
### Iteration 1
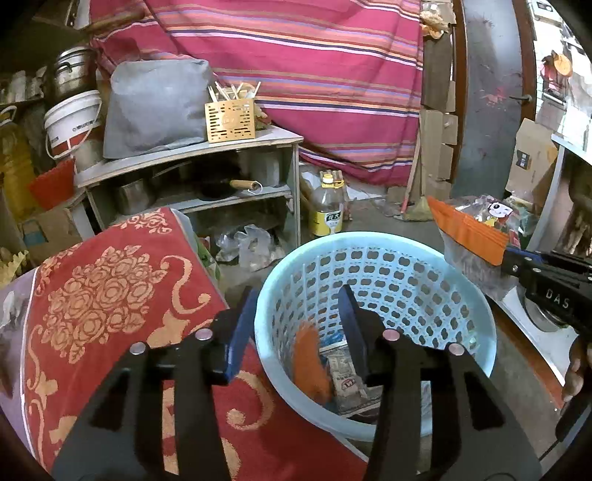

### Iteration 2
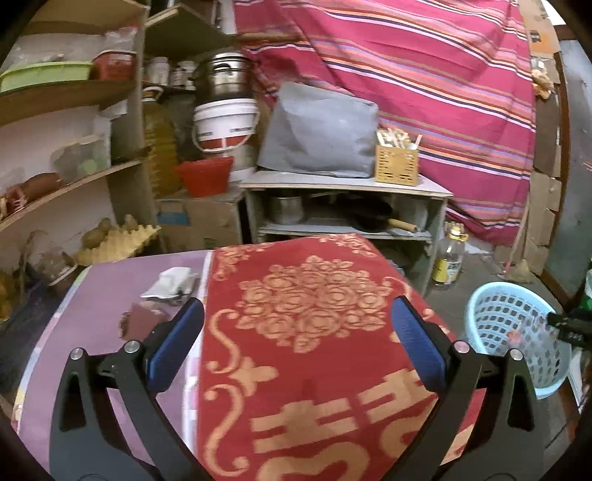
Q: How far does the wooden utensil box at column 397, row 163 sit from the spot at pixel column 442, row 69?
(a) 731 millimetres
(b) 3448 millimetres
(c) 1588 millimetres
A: a
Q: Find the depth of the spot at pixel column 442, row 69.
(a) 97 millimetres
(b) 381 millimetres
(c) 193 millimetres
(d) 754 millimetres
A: d
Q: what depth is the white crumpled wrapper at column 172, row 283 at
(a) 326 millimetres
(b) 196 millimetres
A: a
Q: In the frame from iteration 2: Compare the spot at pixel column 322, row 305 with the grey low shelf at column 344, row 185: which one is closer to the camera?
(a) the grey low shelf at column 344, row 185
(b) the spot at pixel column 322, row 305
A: b
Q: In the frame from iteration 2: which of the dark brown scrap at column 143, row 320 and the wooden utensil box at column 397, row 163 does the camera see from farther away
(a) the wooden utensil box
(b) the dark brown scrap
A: a
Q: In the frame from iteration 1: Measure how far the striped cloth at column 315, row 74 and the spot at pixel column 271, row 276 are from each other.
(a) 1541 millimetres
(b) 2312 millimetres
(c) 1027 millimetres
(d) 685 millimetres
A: c
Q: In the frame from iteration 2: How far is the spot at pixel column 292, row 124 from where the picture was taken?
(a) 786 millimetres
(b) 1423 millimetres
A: a
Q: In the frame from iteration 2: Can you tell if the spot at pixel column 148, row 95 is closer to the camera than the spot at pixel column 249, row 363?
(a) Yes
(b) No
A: b
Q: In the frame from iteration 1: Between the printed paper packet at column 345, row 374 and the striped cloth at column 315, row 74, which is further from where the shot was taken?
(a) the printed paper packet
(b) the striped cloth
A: b
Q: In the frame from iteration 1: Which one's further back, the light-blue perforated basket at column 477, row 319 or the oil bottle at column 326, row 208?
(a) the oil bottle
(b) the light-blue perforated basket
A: a
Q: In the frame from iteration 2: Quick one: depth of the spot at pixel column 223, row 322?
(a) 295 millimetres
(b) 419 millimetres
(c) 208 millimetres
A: a
